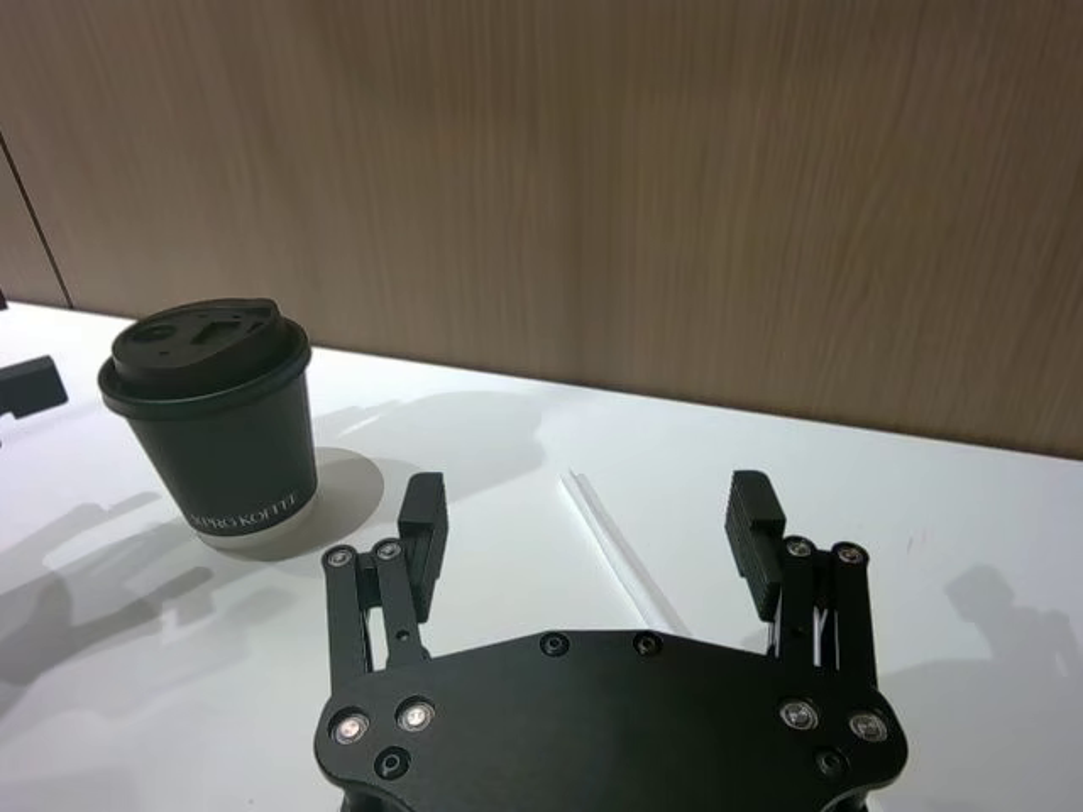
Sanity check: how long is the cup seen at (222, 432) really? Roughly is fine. Approximately 12 centimeters
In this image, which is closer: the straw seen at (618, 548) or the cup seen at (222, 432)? The cup
